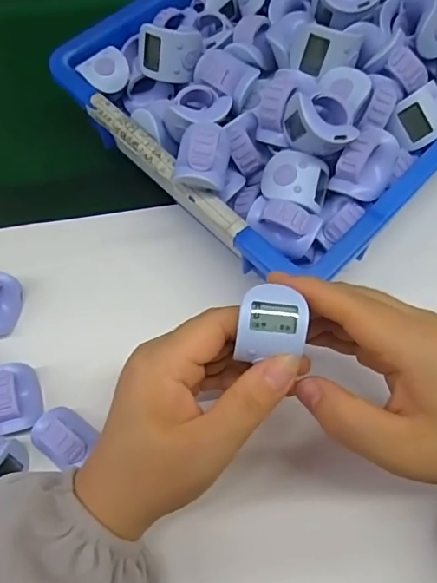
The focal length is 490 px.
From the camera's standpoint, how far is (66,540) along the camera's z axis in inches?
8.05

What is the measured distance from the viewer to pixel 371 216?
28.0cm

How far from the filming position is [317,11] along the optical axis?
0.325 m

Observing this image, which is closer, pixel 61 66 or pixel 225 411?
pixel 225 411

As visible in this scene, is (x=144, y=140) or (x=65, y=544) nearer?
(x=65, y=544)

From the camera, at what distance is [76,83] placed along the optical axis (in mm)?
333

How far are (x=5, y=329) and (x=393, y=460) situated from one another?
24.7cm

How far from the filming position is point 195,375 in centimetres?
22.4

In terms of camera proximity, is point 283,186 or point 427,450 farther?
point 283,186

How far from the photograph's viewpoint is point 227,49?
1.079ft

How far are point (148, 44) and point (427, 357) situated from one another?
0.829 feet

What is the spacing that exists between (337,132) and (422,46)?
0.335ft

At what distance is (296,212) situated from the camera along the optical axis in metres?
0.279

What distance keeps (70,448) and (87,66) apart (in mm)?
249

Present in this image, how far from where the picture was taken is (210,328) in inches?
8.80

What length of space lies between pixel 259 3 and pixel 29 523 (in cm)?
34.6

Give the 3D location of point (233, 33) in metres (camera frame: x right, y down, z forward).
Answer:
(0.010, -0.167, 0.327)

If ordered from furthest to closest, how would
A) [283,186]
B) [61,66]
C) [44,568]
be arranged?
[61,66]
[283,186]
[44,568]

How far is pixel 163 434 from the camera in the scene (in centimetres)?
20.4

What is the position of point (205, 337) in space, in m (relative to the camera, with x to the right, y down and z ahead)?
(-0.006, 0.021, 0.222)

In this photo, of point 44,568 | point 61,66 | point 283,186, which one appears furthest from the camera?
point 61,66

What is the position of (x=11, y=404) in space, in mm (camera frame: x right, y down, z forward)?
(-120, 66, 277)

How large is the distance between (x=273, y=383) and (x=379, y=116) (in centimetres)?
18.3
